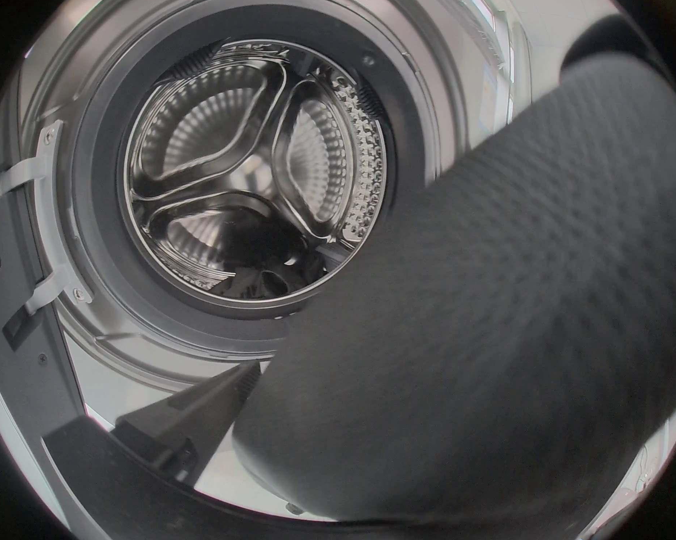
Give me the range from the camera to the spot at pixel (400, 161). 203 mm
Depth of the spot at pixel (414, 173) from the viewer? 191 mm
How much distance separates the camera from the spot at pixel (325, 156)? 412 mm
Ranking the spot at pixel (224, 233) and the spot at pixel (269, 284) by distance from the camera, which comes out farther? the spot at pixel (224, 233)
